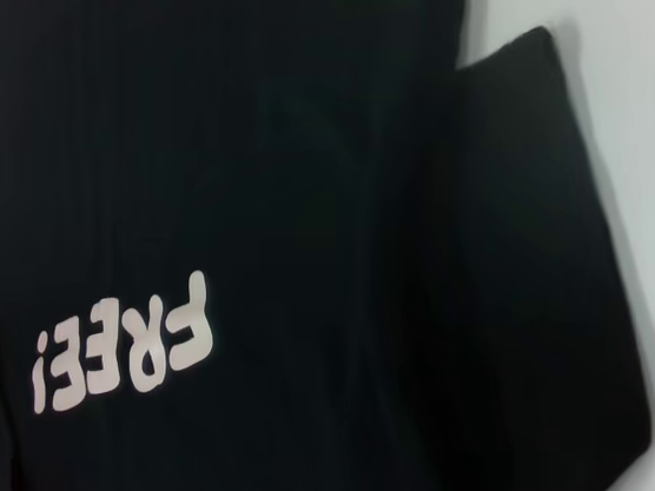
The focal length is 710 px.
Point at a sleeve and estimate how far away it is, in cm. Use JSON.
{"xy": [531, 403], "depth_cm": 23.8}
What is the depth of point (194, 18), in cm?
39.0
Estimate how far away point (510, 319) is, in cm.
24.6
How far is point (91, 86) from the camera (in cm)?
45.4
